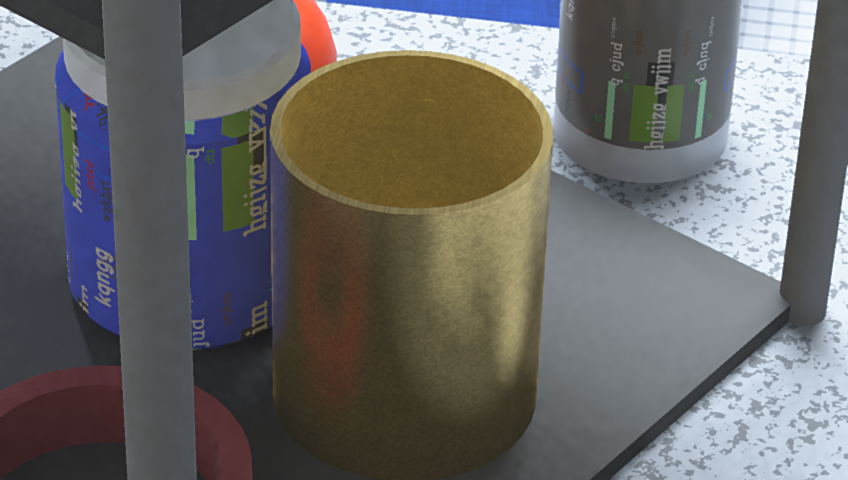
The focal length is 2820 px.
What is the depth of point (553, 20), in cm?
222.0
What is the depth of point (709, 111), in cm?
101.2
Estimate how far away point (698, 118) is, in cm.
101.0
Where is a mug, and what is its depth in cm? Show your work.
Location: (408, 289)
Edges: (272, 265), (544, 265)
Apparent size = 544 - 272 = 272 px
True size: about 8.4 cm
Depth = focal length * true size / apparent size = 2820 * 8.4 / 272 = 87.1 cm
